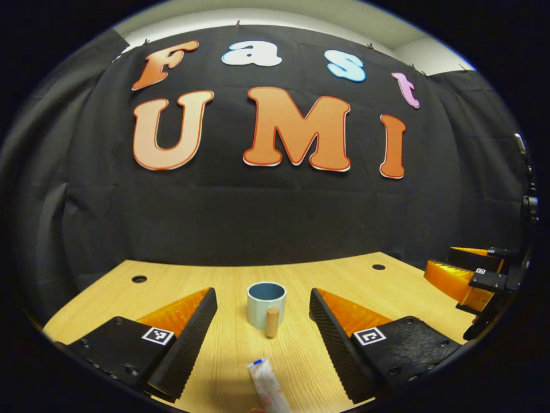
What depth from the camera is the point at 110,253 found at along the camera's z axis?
0.516 m

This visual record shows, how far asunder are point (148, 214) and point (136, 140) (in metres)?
0.327

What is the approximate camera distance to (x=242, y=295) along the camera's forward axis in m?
0.373

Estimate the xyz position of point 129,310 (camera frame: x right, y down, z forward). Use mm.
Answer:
(-290, 242, 224)

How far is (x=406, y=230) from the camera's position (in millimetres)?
684

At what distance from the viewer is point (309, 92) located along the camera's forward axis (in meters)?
0.559

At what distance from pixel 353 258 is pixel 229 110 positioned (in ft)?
2.476

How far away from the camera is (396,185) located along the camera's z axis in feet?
2.126

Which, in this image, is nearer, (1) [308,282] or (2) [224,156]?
(1) [308,282]

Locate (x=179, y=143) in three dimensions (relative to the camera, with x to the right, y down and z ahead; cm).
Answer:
(-32.0, -24.5, 52.7)

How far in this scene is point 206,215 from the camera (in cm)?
59.2

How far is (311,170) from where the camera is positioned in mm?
610

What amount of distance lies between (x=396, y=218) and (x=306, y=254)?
1.433 ft

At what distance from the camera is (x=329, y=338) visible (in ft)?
0.261

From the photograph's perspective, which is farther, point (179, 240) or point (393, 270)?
point (179, 240)

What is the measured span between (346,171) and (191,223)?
0.589m

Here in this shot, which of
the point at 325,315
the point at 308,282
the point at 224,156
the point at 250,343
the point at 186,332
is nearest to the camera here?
the point at 186,332

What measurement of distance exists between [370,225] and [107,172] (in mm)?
1073

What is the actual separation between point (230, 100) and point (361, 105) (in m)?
0.516

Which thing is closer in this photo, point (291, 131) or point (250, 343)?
point (250, 343)

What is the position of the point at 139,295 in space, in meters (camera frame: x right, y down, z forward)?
(-0.315, 0.239, 0.296)

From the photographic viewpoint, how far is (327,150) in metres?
0.597

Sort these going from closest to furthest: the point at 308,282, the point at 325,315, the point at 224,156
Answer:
the point at 325,315 → the point at 308,282 → the point at 224,156
